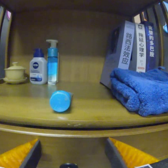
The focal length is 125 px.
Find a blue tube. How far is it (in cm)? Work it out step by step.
Pixel: (60, 101)
Endpoints: (49, 100), (71, 102)
Apparent size = √((71 - 49)² + (102 - 100)²) = 22 px
Physical size ≈ 3.3 cm
Depth = focal length × physical size / apparent size = 125 × 3.3 / 22 = 18.8 cm
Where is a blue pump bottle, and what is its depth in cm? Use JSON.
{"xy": [52, 62], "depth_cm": 42.8}
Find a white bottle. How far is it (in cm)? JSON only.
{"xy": [37, 71], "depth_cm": 41.8}
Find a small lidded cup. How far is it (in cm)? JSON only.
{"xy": [15, 72], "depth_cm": 40.2}
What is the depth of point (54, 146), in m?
0.144
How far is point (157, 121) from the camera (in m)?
0.174
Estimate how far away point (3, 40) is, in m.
0.419
